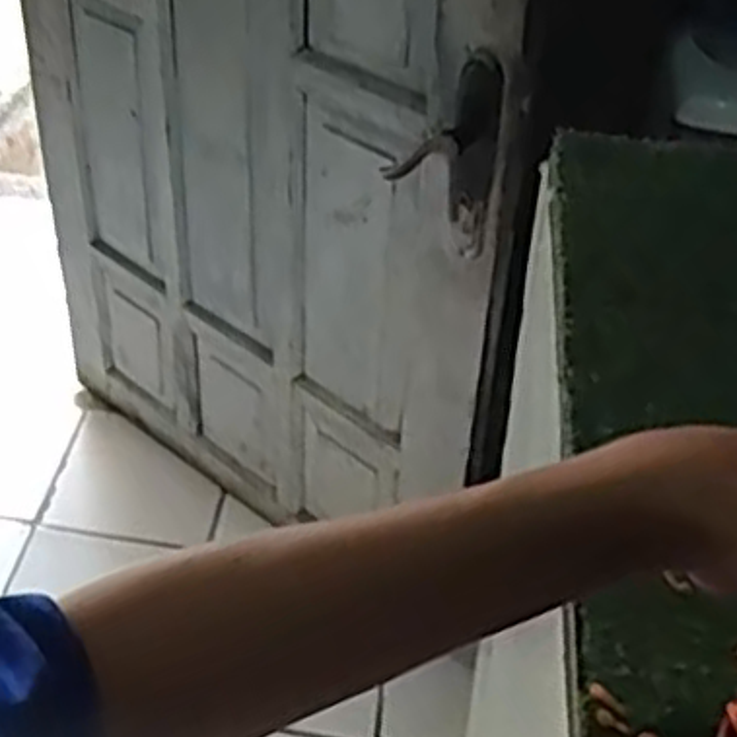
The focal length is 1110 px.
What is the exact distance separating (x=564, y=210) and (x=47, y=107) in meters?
1.258

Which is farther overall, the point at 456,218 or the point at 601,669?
the point at 456,218

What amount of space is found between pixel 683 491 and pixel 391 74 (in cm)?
97.7

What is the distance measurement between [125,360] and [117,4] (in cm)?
73.4

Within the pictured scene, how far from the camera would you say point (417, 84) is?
3.943 feet

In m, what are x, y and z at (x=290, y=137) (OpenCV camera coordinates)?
(-0.100, -0.295, 1.398)

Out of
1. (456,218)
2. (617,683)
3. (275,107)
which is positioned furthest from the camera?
(275,107)

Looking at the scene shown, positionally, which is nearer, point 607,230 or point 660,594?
point 660,594

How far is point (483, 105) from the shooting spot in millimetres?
1125

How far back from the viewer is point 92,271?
1.972 metres

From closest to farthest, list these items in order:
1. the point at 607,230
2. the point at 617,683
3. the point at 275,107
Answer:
the point at 617,683 < the point at 607,230 < the point at 275,107

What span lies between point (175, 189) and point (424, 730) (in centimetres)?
85.6

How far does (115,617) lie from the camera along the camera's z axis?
33.6 cm

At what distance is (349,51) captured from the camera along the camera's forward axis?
1.247 metres

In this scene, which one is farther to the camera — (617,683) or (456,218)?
(456,218)

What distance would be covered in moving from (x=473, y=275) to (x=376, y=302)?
0.728ft

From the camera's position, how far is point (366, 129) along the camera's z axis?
4.264 feet

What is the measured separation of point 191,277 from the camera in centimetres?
173.4

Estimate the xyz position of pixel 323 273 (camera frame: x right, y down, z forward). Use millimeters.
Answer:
(-63, -131, 1509)

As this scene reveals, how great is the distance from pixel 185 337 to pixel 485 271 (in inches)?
28.30

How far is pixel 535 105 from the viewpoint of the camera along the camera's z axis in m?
1.155

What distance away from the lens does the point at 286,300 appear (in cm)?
160.0

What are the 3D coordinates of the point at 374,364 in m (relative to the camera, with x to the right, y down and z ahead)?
(0.004, -0.008, 1.548)
